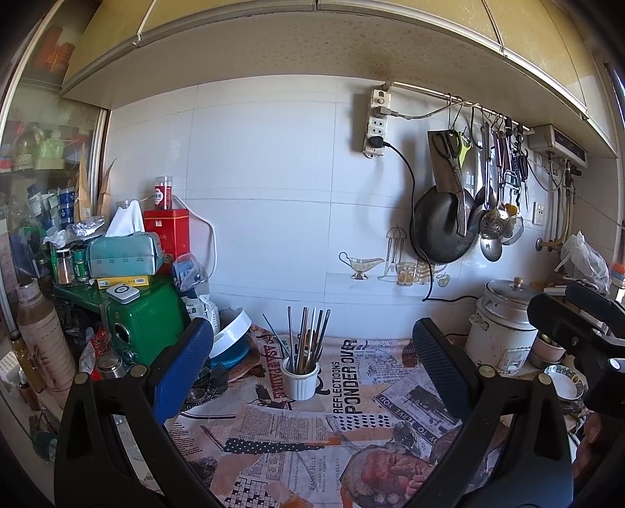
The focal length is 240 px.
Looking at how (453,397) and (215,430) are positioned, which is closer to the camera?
(453,397)

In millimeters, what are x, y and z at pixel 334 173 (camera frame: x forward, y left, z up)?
(632, -57, 213)

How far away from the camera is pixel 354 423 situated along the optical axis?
44.6 cm

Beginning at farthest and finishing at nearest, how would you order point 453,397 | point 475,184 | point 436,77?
point 475,184
point 436,77
point 453,397

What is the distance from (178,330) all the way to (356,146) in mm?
711

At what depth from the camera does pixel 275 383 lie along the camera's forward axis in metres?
0.573

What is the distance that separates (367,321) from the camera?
726mm

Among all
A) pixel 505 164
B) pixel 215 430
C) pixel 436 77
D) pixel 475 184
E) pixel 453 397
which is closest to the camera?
pixel 453 397

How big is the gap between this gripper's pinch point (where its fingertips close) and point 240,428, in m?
0.476

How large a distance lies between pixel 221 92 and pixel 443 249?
0.808m

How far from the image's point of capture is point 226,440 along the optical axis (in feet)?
1.198

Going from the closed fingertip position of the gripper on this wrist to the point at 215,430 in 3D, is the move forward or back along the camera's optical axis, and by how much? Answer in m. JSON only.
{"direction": "forward", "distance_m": 0.254}

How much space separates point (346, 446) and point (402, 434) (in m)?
0.134

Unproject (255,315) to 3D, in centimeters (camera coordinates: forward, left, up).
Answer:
(73.1, 18.3, -20.4)

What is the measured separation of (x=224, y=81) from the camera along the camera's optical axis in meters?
0.571

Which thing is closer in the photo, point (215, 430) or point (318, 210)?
point (215, 430)

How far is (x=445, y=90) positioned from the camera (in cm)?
51.4

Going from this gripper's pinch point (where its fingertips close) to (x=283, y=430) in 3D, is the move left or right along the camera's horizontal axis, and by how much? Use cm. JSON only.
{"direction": "left", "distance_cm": 6.6}

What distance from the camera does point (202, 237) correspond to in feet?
2.223

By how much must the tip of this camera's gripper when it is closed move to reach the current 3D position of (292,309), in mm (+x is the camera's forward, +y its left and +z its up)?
(592, 63, -142)

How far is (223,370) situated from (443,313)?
0.710m

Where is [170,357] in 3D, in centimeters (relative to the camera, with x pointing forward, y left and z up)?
(7.7, 5.7, -4.2)

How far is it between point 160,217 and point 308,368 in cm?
57.3

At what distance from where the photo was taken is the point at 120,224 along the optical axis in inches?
18.54

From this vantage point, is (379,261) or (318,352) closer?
(318,352)

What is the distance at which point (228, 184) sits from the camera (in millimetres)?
644

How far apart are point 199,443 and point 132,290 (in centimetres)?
37.0
